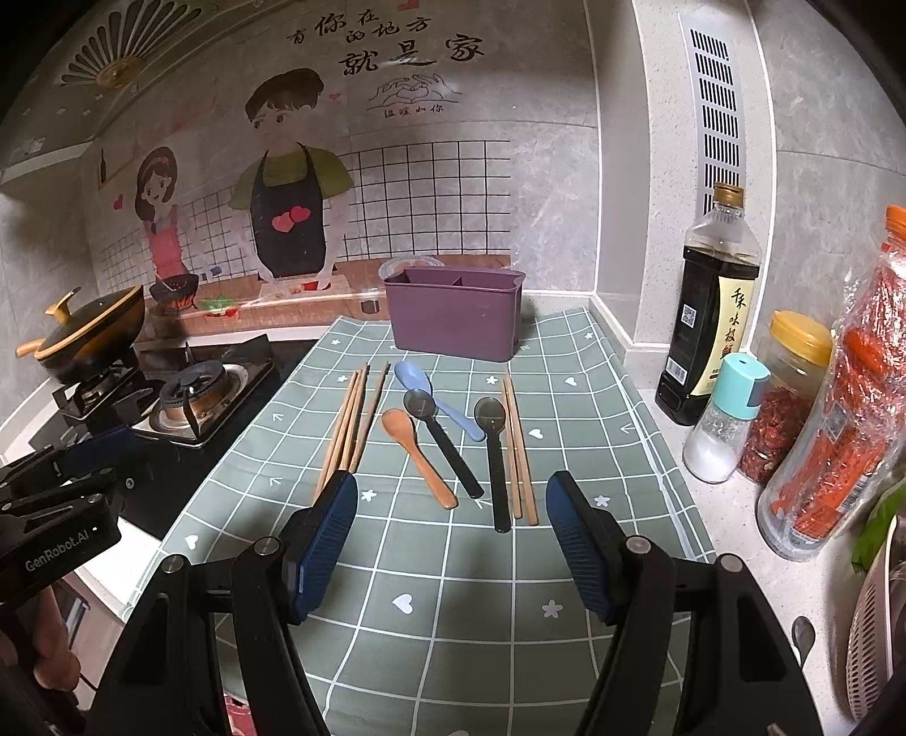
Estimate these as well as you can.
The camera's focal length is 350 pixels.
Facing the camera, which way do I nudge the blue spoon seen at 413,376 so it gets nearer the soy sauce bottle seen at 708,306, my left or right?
Left.
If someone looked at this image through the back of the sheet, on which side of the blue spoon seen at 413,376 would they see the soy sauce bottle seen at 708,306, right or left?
Left.
